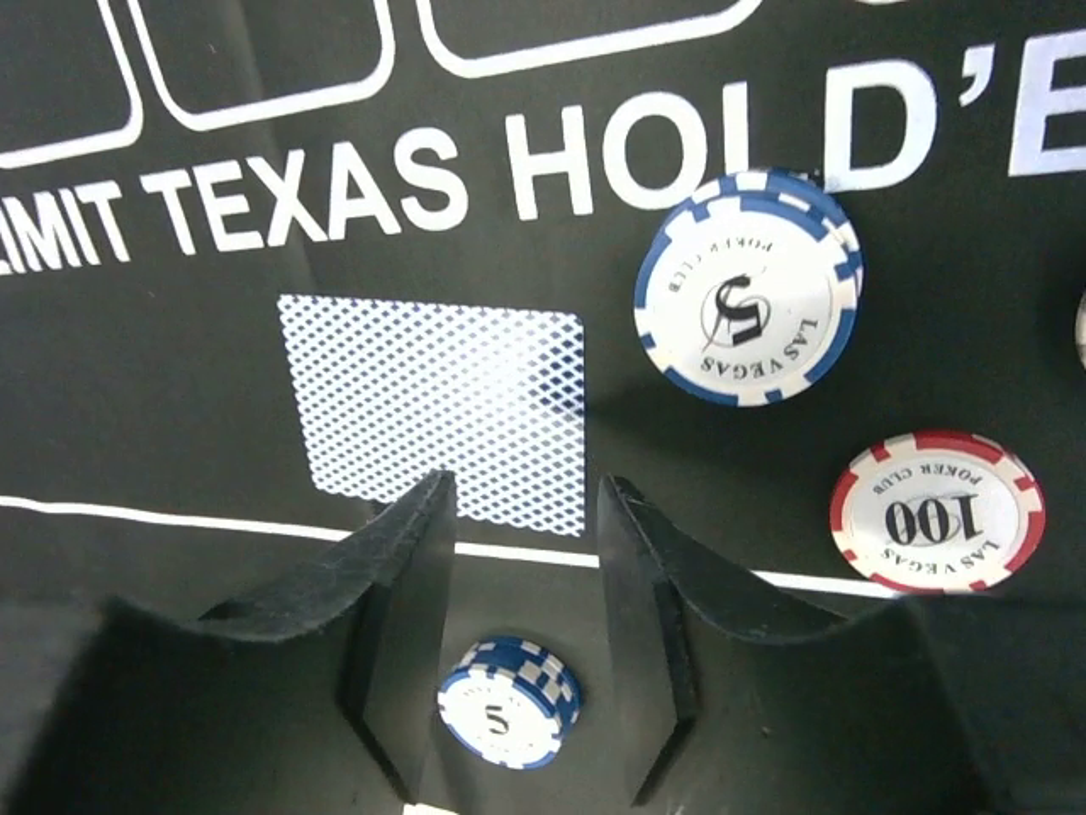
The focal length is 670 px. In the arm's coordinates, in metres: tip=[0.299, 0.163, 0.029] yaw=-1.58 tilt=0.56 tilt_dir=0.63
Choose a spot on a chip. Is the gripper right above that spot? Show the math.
Chip: pixel (937, 510)
Where the gripper would land: (563, 438)
Gap right in the image ≈ 0.085 m
Gap up in the image ≈ 0.001 m
Image right, in the arm's axes = (cos(yaw), sin(yaw)) = (cos(-1.58), sin(-1.58)) = (-0.009, -1.000)
Image up, in the arm's axes = (-sin(yaw), cos(yaw)) = (1.000, -0.009)
Move = gap right · image right + gap up · image up = 0.085 · (-0.009, -1.000) + 0.001 · (1.000, -0.009) = (0.000, -0.085) m
Target = tip + move = (0.299, 0.163) + (0.000, -0.085) = (0.299, 0.078) m
Distance to move = √(0.000² + (-0.085)²) = 0.085 m
Lined up (within 0.02 m)? 0.085 ≥ 0.02, so no
